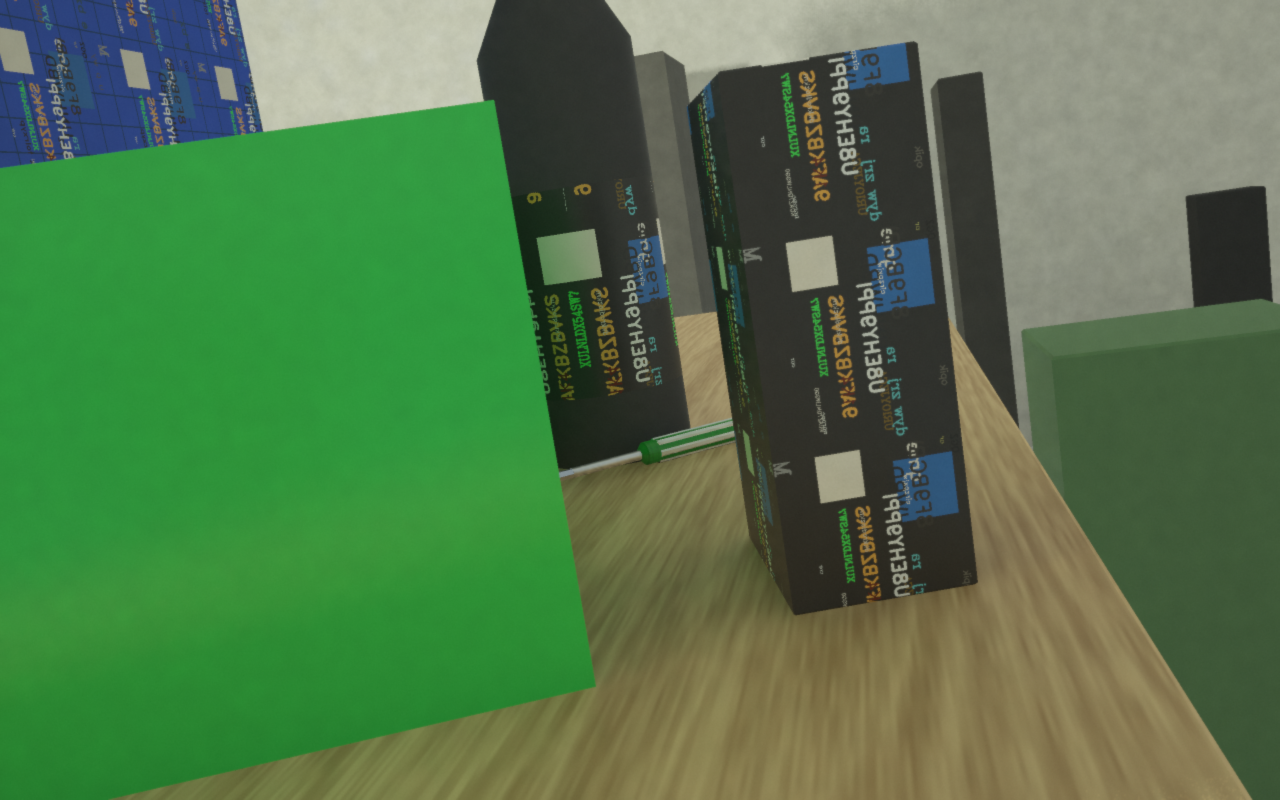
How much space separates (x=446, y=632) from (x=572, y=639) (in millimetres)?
36

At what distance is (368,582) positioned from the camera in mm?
307

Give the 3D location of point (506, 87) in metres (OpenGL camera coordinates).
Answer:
(-0.071, 0.167, -0.588)

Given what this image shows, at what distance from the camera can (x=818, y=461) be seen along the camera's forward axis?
346 millimetres

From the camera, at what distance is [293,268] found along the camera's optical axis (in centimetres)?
29.2

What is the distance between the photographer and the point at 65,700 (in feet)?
0.970

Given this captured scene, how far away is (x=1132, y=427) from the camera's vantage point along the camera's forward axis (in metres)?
1.473

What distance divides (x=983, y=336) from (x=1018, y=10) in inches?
72.76

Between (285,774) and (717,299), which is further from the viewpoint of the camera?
(717,299)

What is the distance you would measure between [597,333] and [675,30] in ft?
11.095

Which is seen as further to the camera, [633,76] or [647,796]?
[633,76]

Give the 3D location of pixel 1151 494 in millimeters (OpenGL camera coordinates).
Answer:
(691, -128, -1484)

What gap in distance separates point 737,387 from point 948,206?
2110 millimetres

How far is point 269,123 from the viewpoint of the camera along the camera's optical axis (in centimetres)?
388.2

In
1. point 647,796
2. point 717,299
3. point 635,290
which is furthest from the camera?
point 635,290

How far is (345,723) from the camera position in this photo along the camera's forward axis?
0.311 m

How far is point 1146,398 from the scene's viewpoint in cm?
146.2
